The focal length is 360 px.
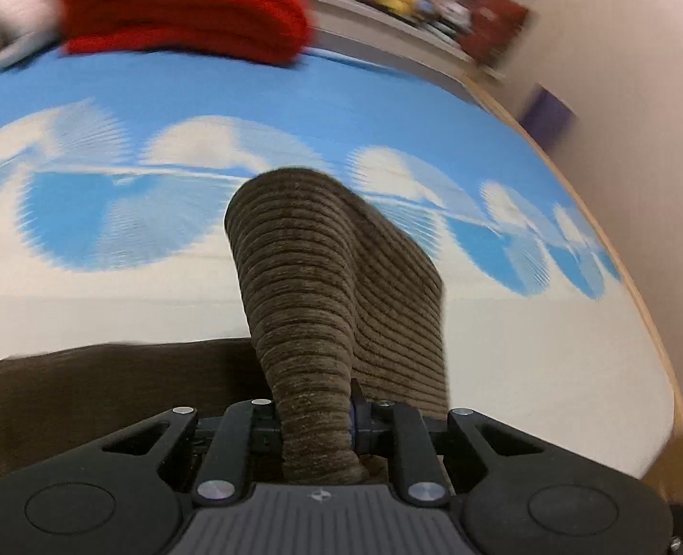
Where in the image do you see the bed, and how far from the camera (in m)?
(550, 363), 0.470 m

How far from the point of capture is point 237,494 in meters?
0.057

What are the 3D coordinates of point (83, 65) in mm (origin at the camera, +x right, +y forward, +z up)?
(-496, 478, 434)

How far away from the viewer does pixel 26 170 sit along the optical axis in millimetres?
305

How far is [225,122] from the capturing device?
50.7 cm

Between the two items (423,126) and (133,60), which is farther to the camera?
(423,126)

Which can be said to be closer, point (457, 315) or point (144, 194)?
point (144, 194)

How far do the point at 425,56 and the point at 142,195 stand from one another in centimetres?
133.0

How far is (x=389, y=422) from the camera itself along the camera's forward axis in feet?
0.336

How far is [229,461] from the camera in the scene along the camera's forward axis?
0.223ft

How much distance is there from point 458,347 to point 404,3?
1448 mm

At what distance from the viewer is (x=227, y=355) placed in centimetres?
25.6

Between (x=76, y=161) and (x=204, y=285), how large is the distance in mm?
259

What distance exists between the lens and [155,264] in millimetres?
317

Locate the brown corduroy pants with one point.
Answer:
(334, 286)

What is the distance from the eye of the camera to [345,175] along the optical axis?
534 mm

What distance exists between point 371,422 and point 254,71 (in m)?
0.763

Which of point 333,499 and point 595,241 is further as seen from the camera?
point 595,241

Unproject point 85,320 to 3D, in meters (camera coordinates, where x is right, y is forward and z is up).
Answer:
(-0.223, 0.254, -0.034)
